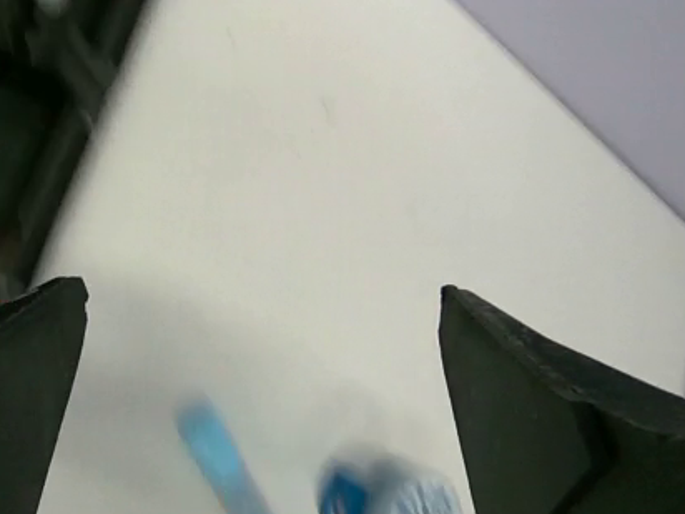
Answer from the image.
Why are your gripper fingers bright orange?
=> They aren't orange; your gripper fingers are dark, nearly black.
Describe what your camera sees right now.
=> You are looking at a plain whitish surface, with your two dark gripper fingers coming in from the lower left and lower right. Between them, at the bottom edge, are some blurry items: a light blue elongated one and another with darker blue and pale, clear-looking parts. A dark area fills the upper left corner, and a greyish-lavender area fills the upper right.
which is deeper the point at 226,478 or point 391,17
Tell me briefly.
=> I think point 391,17.
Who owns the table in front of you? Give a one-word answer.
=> Unknown
